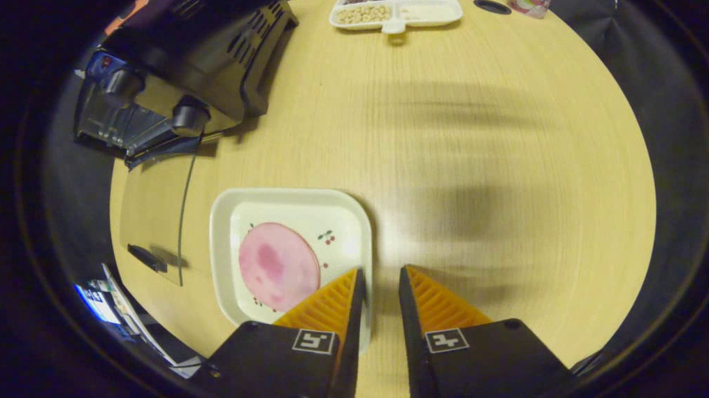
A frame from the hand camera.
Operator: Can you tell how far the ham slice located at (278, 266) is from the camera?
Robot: The camera is 15.7 centimetres from the ham slice located at (278, 266).
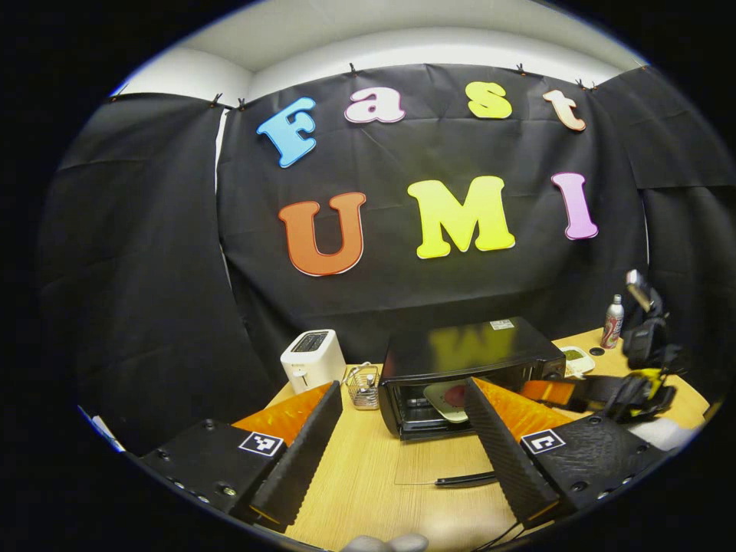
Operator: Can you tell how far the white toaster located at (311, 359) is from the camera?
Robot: The camera is 52.6 centimetres from the white toaster located at (311, 359).
